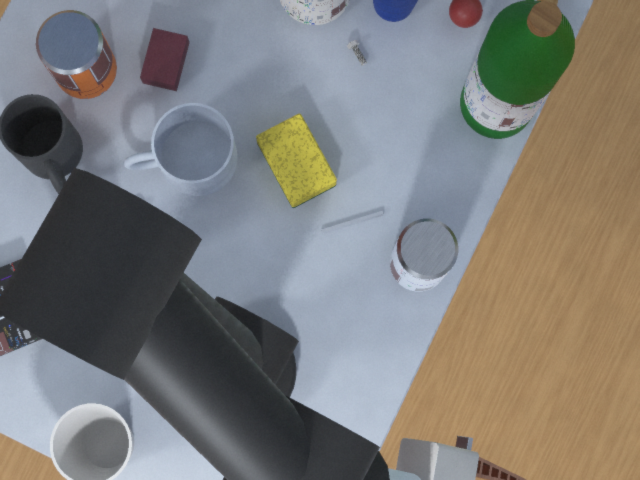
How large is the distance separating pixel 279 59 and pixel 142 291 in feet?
2.46

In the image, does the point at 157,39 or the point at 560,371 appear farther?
the point at 560,371

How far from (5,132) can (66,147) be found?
0.07 metres

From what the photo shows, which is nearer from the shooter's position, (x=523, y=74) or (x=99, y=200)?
(x=99, y=200)

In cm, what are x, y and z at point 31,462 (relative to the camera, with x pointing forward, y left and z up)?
(216.9, 49.6, -38.3)

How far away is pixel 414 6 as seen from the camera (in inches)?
58.14

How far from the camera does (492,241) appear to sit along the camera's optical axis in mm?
2234

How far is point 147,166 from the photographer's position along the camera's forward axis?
57.17 inches

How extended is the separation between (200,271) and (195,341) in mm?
616

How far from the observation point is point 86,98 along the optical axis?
1480mm

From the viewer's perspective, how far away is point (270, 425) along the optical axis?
2.971ft

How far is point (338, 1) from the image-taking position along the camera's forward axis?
1442mm

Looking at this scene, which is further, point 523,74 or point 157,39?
point 157,39

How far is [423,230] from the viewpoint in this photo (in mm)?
1343

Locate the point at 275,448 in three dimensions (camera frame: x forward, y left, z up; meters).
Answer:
(0.913, 0.032, -0.151)

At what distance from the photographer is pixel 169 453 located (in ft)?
4.67

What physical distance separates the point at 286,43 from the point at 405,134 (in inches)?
7.04
